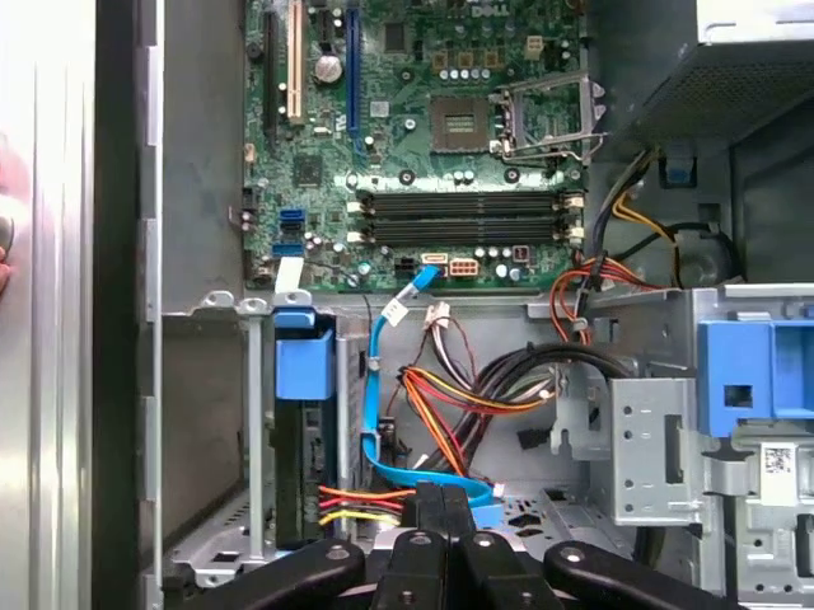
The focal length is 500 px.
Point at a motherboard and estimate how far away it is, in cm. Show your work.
Position in the image: (420, 130)
Endpoints: (246, 146), (599, 146)
Apparent size = 599 - 246 = 353 px
Physical size ≈ 25.1 cm
Distance from the camera = focal length * physical size / apparent size = 500 * 25.1 / 353 = 35.6 cm
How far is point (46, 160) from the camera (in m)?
0.40
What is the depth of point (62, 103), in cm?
40.0
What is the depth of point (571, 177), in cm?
35.8
